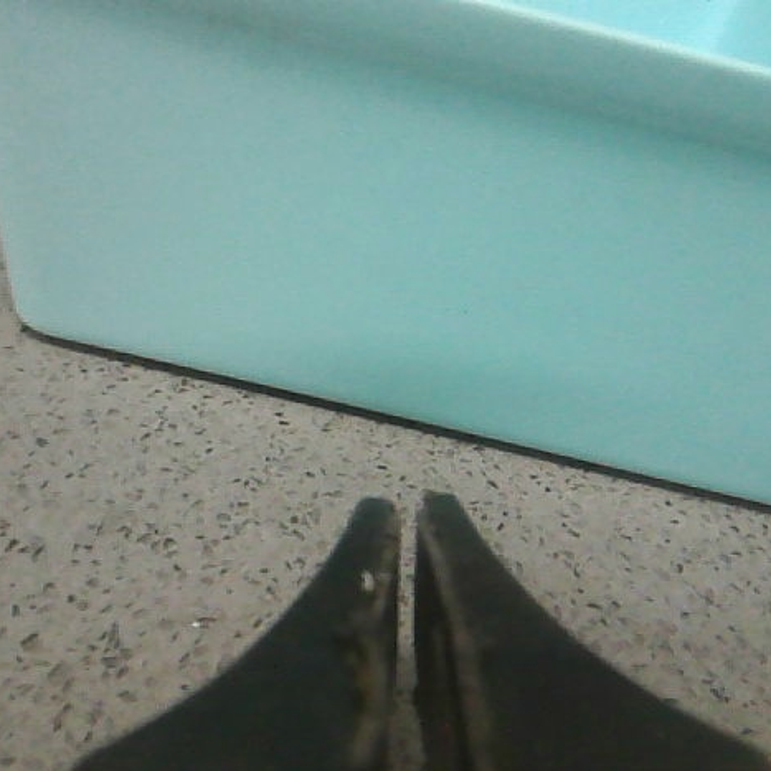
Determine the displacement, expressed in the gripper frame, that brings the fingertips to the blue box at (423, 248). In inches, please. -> right: 0 inches, up: 1 inch, forward: 3 inches
